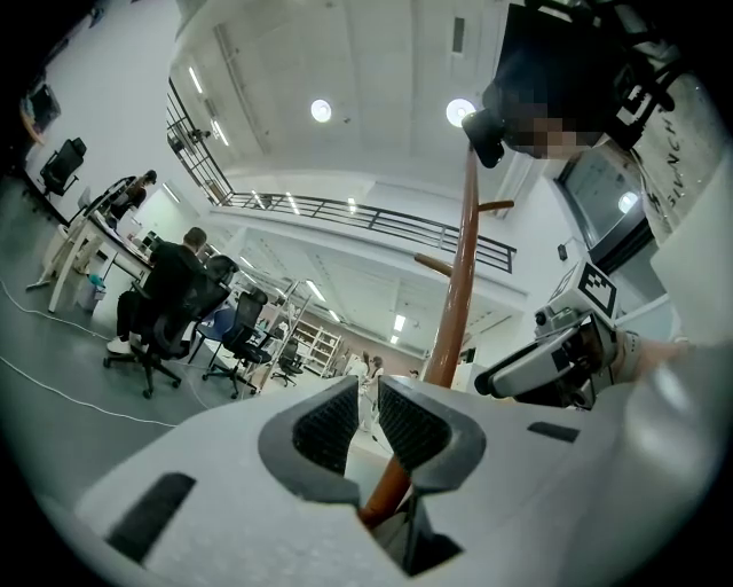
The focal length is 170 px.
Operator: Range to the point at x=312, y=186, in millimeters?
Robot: 5079 mm
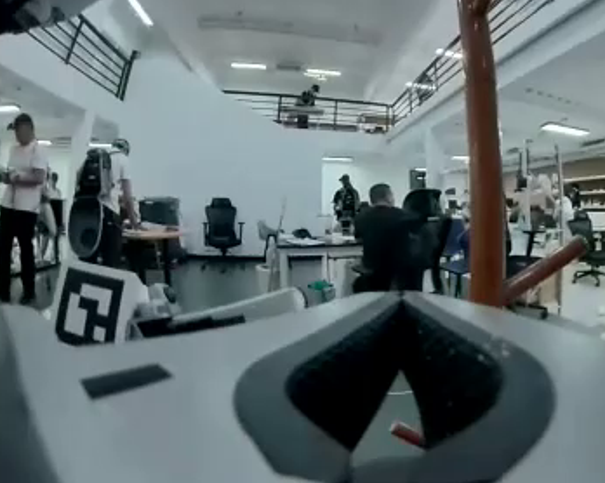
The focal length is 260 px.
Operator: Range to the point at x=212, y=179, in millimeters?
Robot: 4887 mm
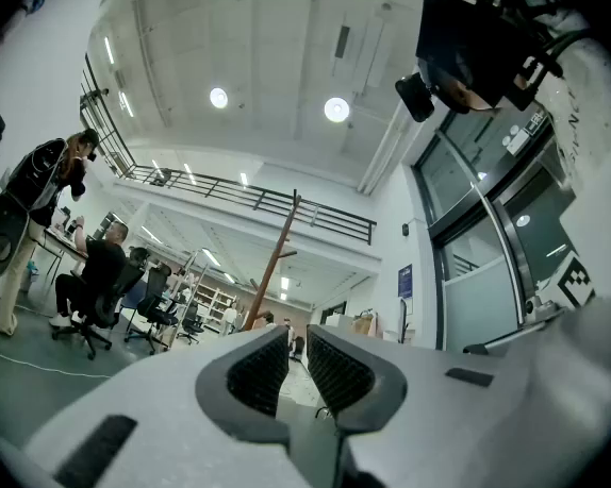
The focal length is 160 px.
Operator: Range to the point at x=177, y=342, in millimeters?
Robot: 2884 mm
